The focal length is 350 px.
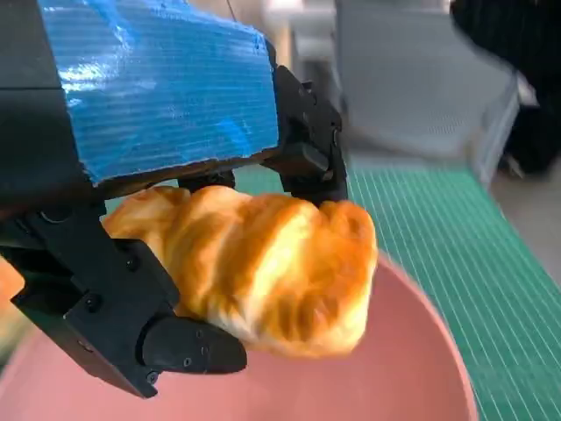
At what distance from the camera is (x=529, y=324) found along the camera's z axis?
28.1 centimetres

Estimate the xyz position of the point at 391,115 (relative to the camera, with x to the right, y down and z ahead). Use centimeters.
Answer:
(32.8, -28.5, 100.3)

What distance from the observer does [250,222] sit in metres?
0.114

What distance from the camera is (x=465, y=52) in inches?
33.24

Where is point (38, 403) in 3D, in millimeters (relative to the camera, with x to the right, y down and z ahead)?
(-107, 84, 151)

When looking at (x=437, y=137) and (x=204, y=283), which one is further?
(x=437, y=137)

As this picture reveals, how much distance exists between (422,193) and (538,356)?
0.206 m

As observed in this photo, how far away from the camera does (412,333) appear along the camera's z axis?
18.8cm

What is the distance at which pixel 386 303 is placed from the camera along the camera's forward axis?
0.199 meters

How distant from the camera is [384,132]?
1.051 meters

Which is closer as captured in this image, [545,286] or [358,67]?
[545,286]

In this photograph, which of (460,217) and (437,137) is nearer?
(460,217)

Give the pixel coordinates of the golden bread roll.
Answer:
[263,262]

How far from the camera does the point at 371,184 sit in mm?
425

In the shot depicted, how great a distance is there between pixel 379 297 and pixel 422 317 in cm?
2.6

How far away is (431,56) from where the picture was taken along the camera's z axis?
34.12 inches

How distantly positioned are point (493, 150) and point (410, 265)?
2.823 ft

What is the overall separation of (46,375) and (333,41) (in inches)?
38.40
